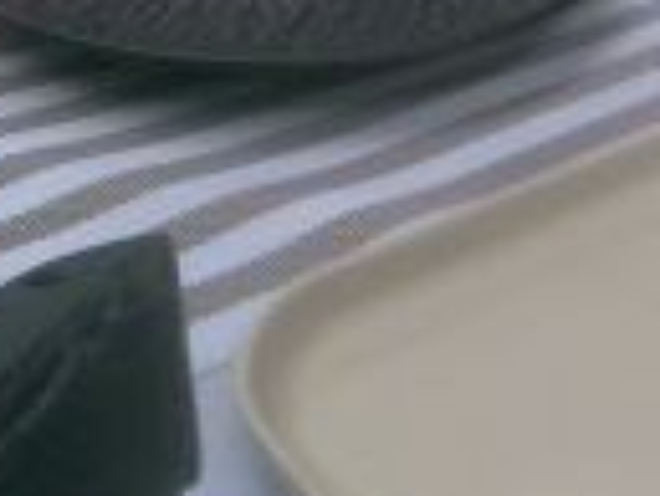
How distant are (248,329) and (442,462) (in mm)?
45

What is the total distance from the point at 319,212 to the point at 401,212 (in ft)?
0.062

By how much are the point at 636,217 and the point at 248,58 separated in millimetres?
105

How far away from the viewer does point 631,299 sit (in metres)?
0.235

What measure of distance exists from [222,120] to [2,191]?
0.056 m

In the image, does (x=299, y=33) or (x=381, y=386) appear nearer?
(x=381, y=386)

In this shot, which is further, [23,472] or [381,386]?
[381,386]

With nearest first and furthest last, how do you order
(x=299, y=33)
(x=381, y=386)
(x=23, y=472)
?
(x=23, y=472) < (x=381, y=386) < (x=299, y=33)

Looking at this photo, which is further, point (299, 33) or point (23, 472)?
point (299, 33)

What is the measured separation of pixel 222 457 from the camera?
211 mm

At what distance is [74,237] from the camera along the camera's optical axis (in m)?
0.266

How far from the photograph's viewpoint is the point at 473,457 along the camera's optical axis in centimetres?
20.3

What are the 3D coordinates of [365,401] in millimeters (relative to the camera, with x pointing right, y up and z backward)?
(8, -29, -216)

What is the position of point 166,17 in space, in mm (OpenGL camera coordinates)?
(-44, 65, -332)

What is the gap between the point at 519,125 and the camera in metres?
0.298

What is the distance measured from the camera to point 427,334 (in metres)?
0.230

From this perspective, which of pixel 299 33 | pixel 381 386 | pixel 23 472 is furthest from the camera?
pixel 299 33

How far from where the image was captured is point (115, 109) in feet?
1.018

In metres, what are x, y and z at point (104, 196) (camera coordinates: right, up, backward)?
(-0.050, 0.012, -0.278)

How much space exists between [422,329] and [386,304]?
0.010 metres

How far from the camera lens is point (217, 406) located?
0.221 m

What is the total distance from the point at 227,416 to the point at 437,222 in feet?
0.204

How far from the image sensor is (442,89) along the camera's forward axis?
31.4cm
